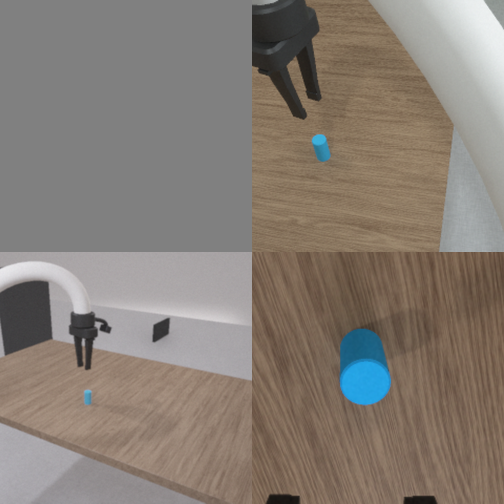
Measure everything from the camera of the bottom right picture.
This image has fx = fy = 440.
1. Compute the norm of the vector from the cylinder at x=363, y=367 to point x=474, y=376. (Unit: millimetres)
83 mm
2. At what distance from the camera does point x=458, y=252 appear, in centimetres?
22.4 cm
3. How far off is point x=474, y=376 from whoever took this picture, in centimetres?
25.3 cm
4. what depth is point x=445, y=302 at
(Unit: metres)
0.234 m
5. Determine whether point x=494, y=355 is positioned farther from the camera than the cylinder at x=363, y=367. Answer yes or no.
yes
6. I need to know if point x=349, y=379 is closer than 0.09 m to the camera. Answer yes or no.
no
